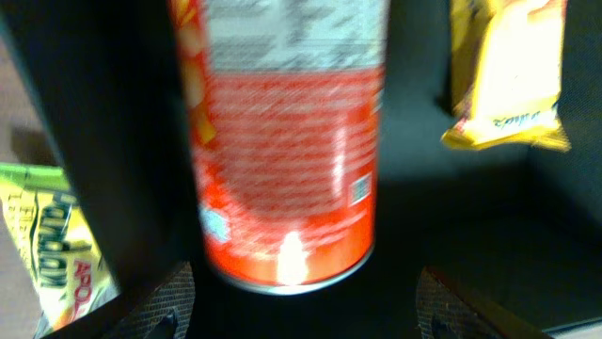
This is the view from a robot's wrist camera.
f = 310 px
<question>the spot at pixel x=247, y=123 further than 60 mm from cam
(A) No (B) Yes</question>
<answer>B</answer>
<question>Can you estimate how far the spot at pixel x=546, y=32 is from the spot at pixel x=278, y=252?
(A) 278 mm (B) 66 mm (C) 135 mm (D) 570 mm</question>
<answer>C</answer>
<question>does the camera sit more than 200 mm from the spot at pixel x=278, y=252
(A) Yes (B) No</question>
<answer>B</answer>
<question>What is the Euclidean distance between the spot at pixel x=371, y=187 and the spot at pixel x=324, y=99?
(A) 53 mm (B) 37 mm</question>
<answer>B</answer>
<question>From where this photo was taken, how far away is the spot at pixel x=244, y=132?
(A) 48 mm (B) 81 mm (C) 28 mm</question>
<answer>B</answer>
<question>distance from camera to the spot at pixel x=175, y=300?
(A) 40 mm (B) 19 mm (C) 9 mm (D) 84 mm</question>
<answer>D</answer>
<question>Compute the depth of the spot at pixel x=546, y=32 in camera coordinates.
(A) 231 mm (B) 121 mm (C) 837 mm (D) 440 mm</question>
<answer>B</answer>
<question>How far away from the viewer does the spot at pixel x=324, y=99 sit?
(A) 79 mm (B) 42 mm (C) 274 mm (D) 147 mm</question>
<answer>A</answer>
